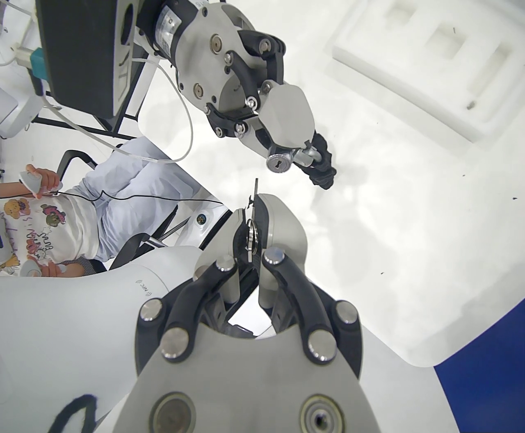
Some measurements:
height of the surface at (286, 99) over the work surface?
approximately 30.4cm
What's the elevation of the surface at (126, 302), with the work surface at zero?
approximately 25.0cm
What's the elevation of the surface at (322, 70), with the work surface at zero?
approximately 0.0cm
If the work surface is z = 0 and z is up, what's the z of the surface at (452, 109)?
approximately 3.6cm
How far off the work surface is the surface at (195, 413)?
approximately 40.8cm
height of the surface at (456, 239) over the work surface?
approximately 0.0cm
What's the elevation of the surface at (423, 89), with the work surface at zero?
approximately 3.9cm
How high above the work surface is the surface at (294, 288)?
approximately 36.6cm
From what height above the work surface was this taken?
approximately 43.6cm
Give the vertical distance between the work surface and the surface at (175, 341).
approximately 39.9cm
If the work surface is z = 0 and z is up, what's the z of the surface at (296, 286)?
approximately 36.5cm
